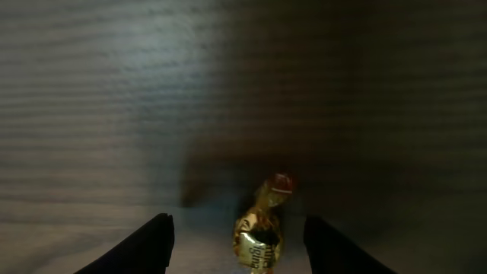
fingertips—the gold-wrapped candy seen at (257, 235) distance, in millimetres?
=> 10 mm
